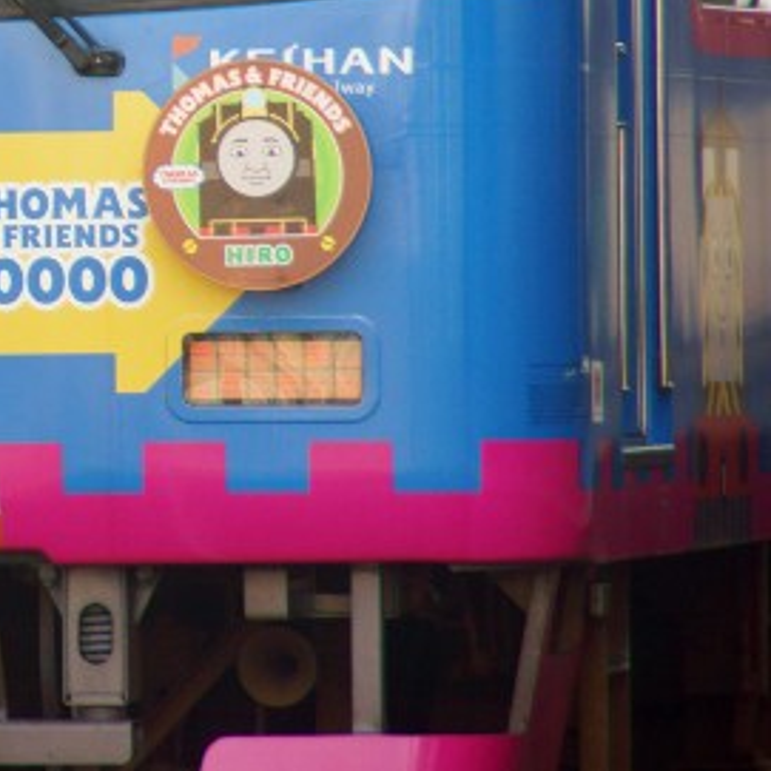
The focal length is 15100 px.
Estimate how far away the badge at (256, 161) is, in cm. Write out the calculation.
Edge pixels: (256, 58), (256, 292)
Real span ≈ 40.4 cm
Span in the image = 292 - 58 = 234 px
Depth = focal length * real span / span in the image = 15100 * 40.4 / 234 = 2607.0 cm
